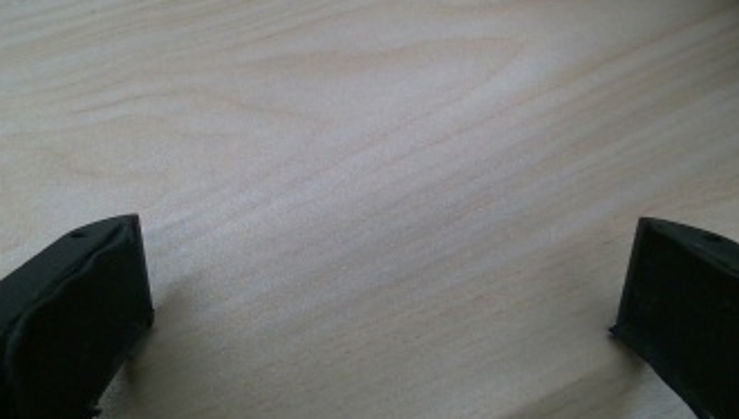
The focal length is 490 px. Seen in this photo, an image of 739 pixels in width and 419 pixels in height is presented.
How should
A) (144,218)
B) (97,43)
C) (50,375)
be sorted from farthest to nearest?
(97,43) → (144,218) → (50,375)

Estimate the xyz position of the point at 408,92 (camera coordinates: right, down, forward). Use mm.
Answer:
(10, -29, 122)

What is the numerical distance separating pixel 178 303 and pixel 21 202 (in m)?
0.046

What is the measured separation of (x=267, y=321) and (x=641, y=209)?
0.084 m

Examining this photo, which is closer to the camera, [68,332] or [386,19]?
[68,332]

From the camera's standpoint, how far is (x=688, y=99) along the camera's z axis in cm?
12.4

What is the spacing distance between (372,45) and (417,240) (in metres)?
0.056

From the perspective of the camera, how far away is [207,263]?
0.101m

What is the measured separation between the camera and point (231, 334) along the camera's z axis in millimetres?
95

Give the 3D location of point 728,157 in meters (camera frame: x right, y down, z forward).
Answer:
(0.083, -0.012, 0.117)

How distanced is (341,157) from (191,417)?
0.204 ft

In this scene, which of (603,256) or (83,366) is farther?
(603,256)

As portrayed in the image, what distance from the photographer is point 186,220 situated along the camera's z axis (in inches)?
4.12

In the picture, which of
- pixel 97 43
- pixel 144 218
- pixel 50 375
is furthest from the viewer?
pixel 97 43

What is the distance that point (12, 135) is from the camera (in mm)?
112

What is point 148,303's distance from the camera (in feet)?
0.298

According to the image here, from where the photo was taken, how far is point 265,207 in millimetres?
107

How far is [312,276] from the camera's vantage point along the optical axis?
0.100 m

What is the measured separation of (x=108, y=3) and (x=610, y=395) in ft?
0.509

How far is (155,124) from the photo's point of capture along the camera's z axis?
0.377 ft

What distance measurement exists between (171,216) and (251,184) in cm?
1.9

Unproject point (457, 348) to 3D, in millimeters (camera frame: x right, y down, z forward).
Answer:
(17, 27, 96)
